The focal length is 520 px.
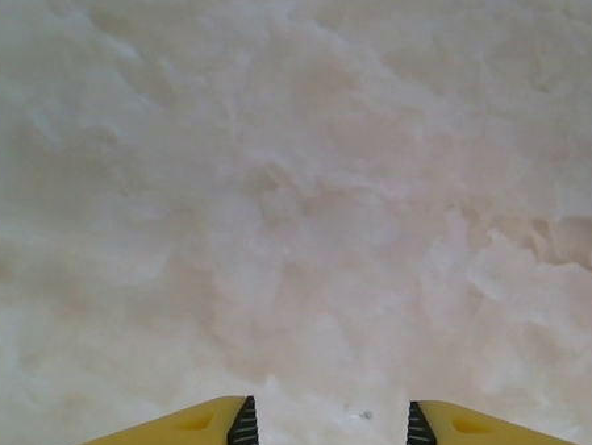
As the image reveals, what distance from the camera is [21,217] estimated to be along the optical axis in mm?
211

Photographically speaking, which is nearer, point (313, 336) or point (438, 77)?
point (313, 336)

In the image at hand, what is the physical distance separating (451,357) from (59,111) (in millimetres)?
198

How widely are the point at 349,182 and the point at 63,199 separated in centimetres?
11.9

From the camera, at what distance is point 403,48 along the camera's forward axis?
0.242 meters

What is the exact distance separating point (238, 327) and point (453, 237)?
104mm

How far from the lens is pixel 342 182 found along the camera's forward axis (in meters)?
0.231

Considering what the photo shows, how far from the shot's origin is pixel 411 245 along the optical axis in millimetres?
232

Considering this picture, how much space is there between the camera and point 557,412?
9.15 inches

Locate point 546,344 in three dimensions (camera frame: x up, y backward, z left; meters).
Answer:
(-0.058, -0.235, -0.119)

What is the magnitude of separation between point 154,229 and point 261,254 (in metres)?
0.045

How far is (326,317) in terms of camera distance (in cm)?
22.3

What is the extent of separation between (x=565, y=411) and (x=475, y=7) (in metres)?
0.199

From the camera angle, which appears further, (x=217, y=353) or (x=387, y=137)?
(x=387, y=137)

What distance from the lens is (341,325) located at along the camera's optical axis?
22.3 cm

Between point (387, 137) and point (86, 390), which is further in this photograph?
point (387, 137)

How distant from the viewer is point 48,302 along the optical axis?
20.9cm

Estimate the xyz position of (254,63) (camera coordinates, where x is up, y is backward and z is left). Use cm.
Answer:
(7.0, -23.1, 1.8)

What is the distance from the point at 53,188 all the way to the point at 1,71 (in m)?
0.052

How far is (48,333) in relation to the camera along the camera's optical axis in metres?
0.207

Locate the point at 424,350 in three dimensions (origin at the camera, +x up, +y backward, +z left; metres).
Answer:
(-0.057, -0.227, -0.057)
